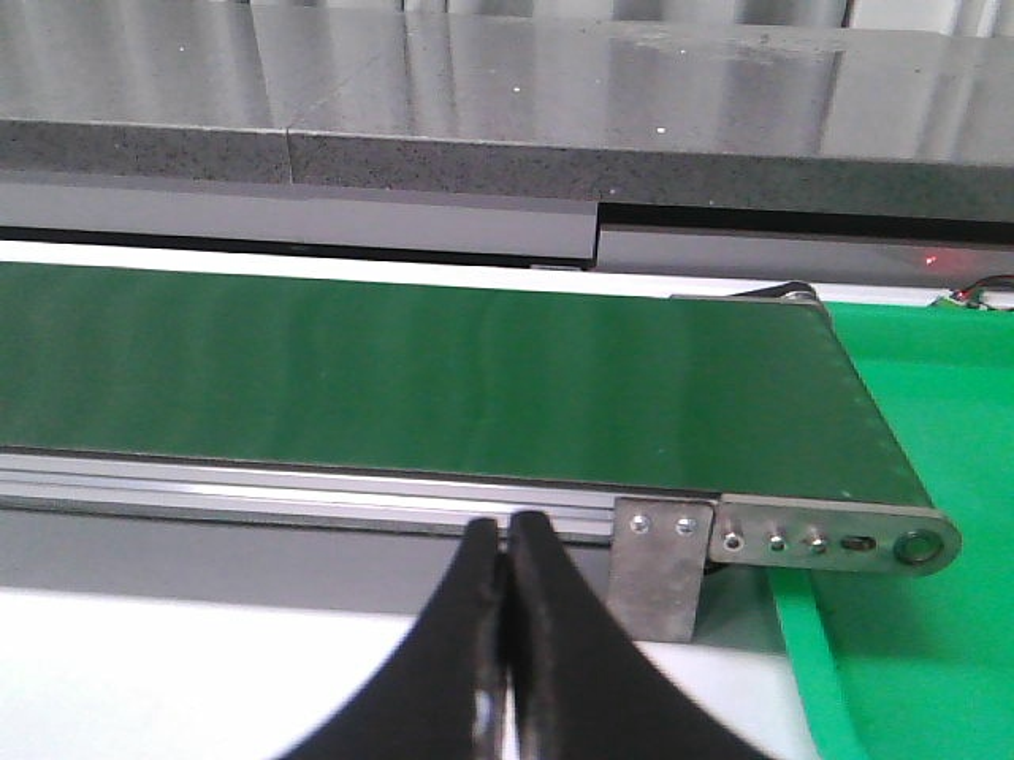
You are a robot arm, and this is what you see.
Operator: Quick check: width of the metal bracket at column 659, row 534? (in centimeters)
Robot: 3.3 cm.
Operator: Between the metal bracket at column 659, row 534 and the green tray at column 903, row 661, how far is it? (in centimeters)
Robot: 10.9 cm.
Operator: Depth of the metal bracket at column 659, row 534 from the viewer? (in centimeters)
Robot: 27.5 cm.
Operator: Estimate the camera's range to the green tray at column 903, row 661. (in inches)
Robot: 11.6 in.
